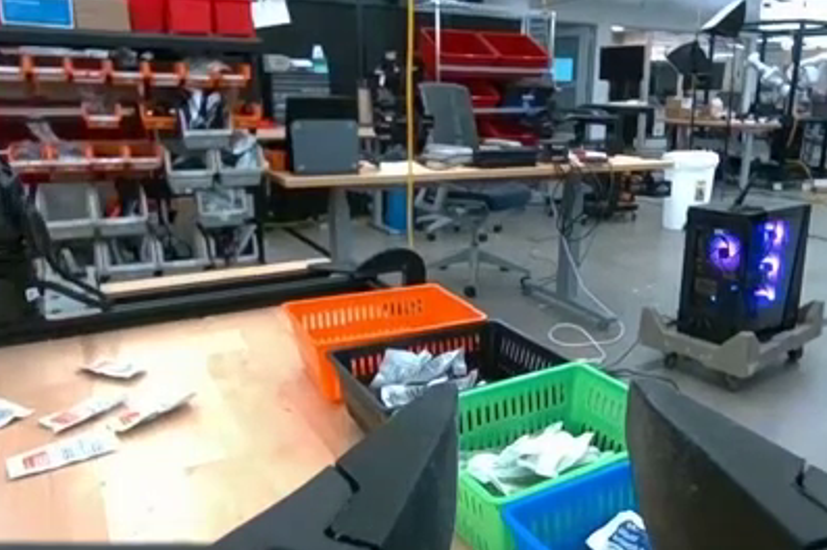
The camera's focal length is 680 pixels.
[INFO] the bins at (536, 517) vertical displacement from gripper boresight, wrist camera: 16.0 cm down
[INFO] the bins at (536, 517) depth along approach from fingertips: 16.9 cm
